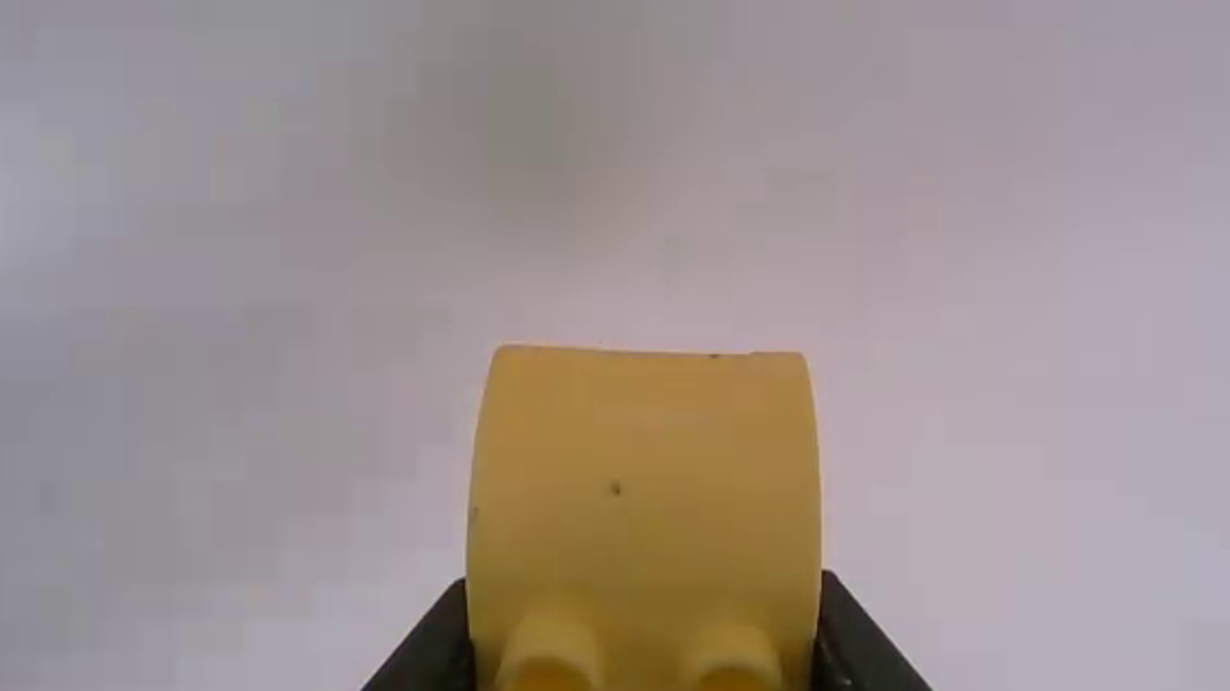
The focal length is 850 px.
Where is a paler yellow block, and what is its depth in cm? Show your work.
Position in the image: (644, 507)
Edges: (468, 586), (818, 586)
Span in the image = 818 - 468 = 350 px
True span ≈ 3.2 cm
Distance = focal length · true span / span in the image = 850 · 3.2 / 350 = 7.8 cm
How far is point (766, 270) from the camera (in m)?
0.169
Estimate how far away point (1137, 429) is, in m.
0.202
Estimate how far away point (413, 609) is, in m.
0.197
